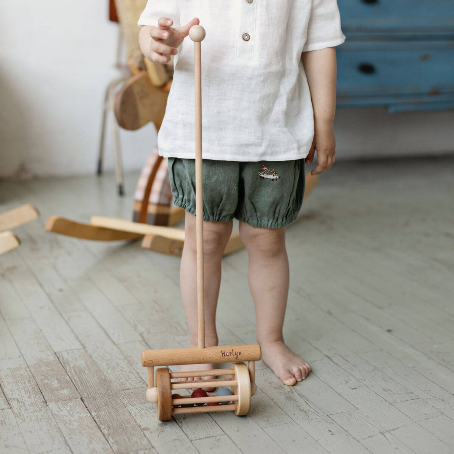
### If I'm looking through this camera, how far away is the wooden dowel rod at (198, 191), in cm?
roughly 122.5 centimeters

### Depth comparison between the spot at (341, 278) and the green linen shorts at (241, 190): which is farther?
the spot at (341, 278)

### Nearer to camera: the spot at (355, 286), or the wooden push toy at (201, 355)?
the wooden push toy at (201, 355)

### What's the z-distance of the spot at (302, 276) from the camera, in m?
roughly 1.795 meters

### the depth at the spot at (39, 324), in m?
roughly 1.547 meters

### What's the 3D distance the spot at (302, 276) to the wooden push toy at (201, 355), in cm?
roughly 61.5 centimeters

